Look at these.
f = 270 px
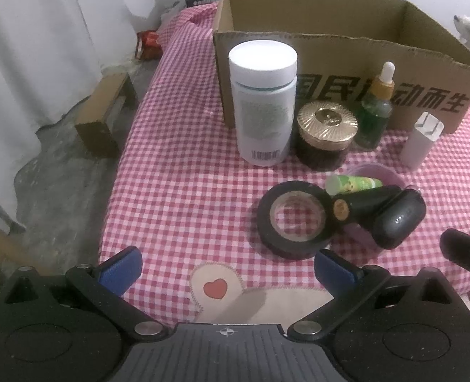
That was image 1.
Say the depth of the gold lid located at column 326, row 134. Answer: 23.2 centimeters
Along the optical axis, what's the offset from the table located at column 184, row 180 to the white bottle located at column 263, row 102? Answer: -7.7 centimeters
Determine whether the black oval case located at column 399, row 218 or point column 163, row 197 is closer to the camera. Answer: the black oval case located at column 399, row 218
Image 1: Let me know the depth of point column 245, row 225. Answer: 24.6 centimeters
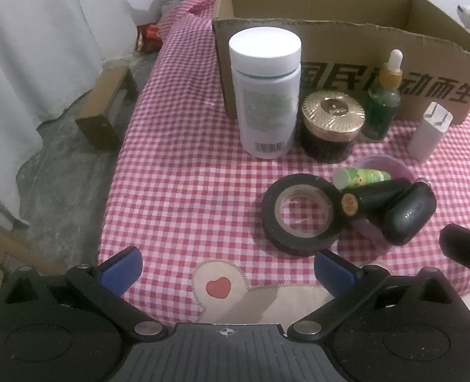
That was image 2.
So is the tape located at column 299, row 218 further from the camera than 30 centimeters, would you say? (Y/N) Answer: N
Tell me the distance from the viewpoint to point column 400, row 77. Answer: 19.5 centimeters
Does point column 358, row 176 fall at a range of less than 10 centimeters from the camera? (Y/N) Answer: N
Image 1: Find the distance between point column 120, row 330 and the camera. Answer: 6.2 centimeters
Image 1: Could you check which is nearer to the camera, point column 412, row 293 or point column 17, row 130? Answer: point column 412, row 293
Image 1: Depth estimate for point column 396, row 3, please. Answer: 30.4 centimeters
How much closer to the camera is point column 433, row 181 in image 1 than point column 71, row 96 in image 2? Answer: 81.6 centimeters
